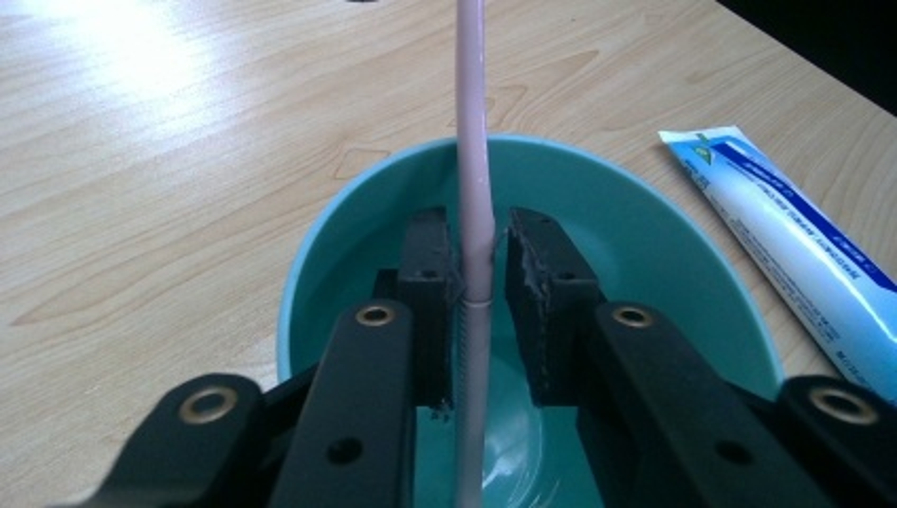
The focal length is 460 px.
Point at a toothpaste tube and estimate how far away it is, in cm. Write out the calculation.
Position in the image: (838, 291)
Edge pixels: (766, 277), (833, 225)
Size in the image = √((833 - 766)² + (277 - 225)²) = 85 px
True size ≈ 3.7 cm
Depth = focal length × true size / size in the image = 460 × 3.7 / 85 = 20.0 cm
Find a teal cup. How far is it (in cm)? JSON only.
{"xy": [658, 263], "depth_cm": 10.3}
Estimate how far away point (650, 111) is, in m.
0.277
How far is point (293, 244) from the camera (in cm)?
19.0
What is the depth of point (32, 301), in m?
0.161
